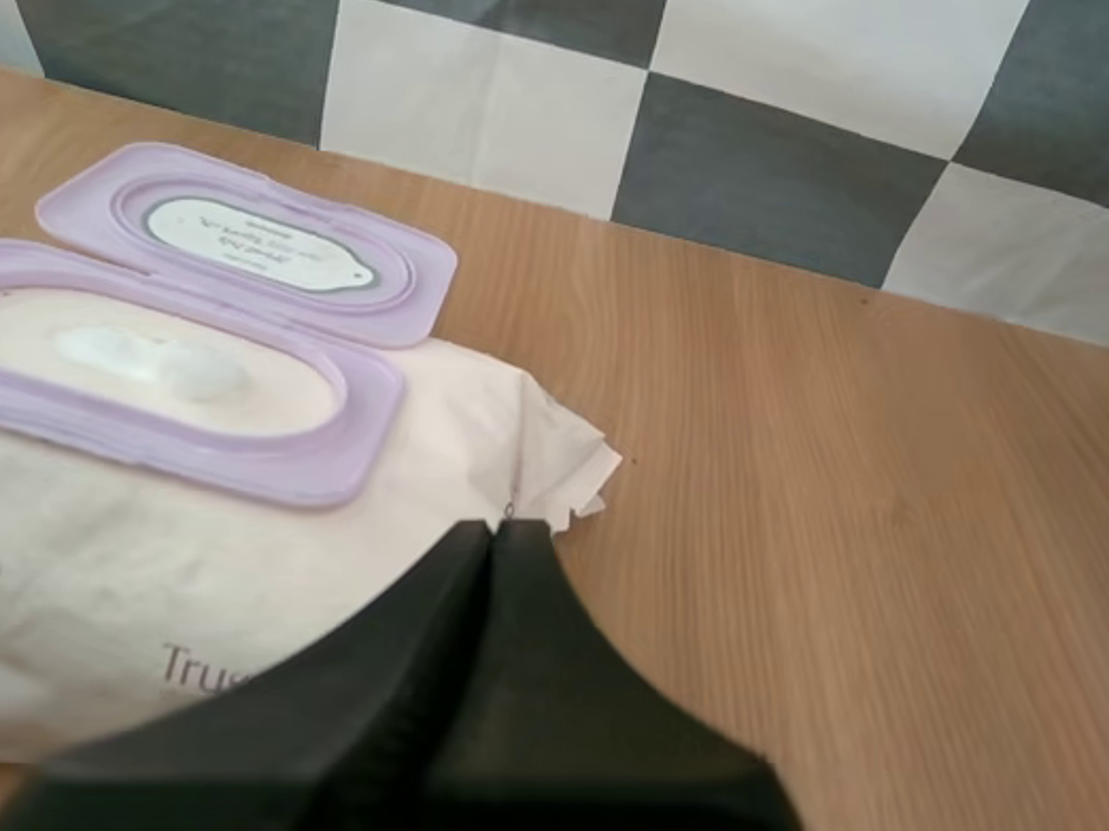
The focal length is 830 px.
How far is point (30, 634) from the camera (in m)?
0.148
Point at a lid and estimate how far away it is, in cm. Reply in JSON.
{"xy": [202, 224], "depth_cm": 24.3}
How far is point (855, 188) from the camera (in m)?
0.423
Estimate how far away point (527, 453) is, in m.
0.229
